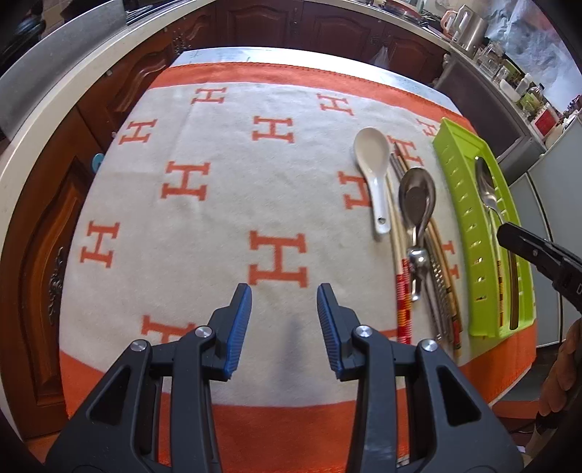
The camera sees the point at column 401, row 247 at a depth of 0.189 meters.
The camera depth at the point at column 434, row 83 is 0.771 meters.
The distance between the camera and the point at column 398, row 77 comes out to 0.378 meters.
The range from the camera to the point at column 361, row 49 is 0.729 meters.
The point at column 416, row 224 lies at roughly 0.197 meters from the camera.
